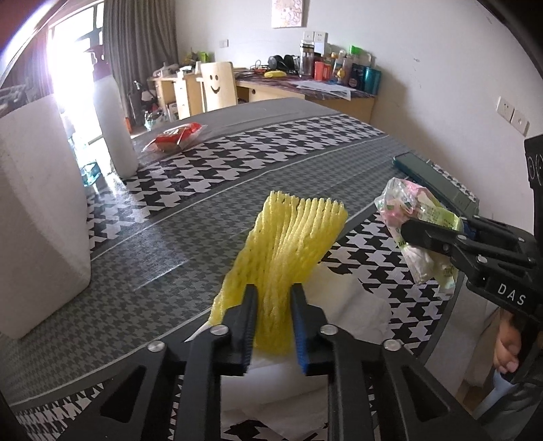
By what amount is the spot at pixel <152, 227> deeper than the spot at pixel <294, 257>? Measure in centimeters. 4.1 centimetres
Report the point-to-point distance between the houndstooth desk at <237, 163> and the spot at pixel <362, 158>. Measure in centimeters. 17.8 centimetres
